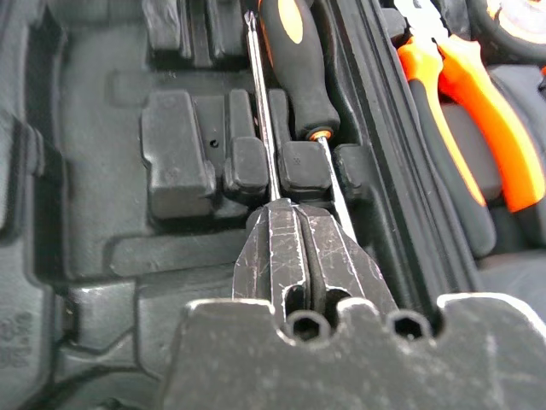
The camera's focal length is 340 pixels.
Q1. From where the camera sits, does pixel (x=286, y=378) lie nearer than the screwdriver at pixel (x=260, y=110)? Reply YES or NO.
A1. YES

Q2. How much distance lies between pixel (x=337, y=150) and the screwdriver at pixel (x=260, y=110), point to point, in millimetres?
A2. The distance is about 32 mm.

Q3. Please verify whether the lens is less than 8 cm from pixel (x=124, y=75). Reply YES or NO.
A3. NO

